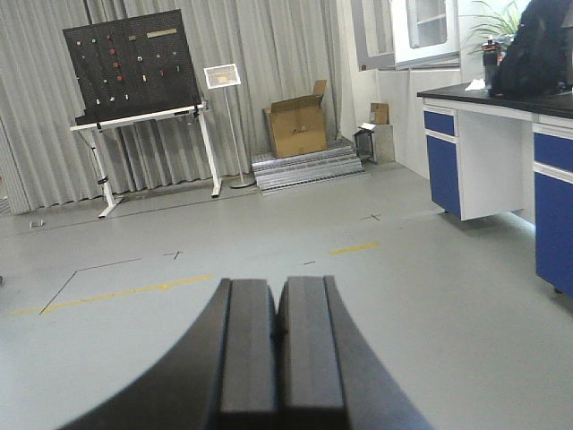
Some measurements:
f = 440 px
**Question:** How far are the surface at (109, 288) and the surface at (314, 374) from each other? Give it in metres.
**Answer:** 2.64

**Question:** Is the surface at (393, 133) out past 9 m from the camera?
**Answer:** No.

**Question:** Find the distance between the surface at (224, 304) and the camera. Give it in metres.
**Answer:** 0.10

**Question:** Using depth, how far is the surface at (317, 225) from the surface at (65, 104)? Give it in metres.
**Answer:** 3.07

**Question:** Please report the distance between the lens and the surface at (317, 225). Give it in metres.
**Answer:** 2.93

